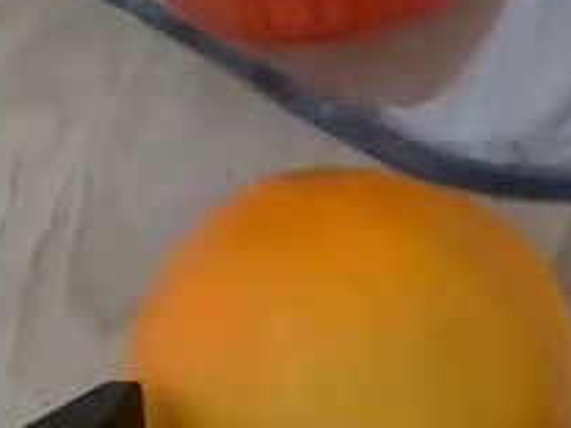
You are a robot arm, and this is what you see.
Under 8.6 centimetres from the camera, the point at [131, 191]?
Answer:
no
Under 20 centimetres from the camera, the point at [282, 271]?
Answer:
yes
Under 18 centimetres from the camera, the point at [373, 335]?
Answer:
yes
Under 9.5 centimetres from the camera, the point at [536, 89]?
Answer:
no
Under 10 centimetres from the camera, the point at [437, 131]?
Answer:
no
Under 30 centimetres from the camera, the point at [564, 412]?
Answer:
yes
